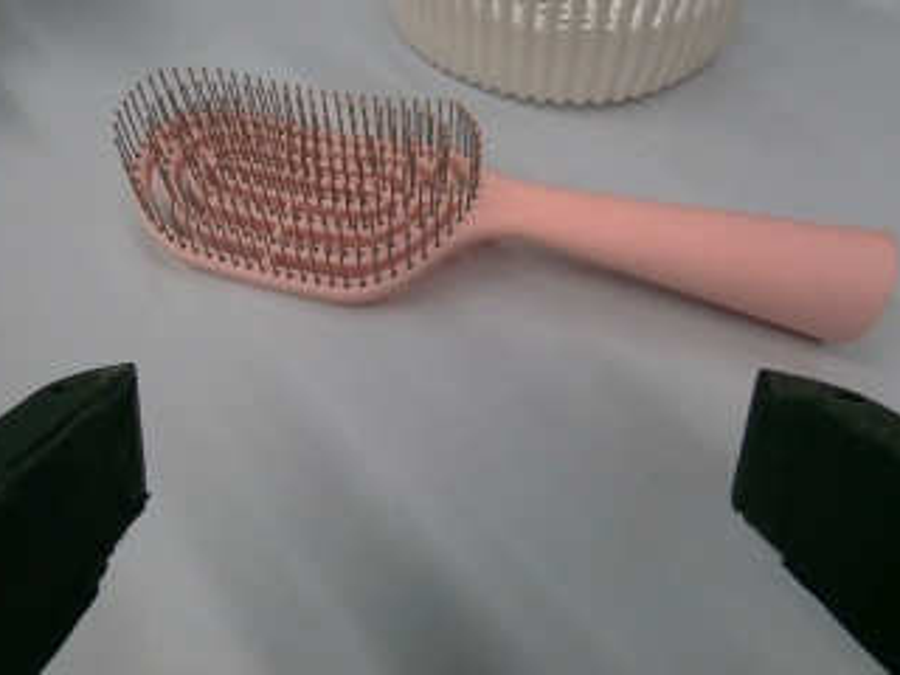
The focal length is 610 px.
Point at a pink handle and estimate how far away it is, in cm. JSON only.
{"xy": [797, 274], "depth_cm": 15.5}
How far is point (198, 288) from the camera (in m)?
0.20
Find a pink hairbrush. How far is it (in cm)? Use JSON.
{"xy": [316, 192], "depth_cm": 20.1}
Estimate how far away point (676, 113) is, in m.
0.23
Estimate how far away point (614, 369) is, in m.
0.17
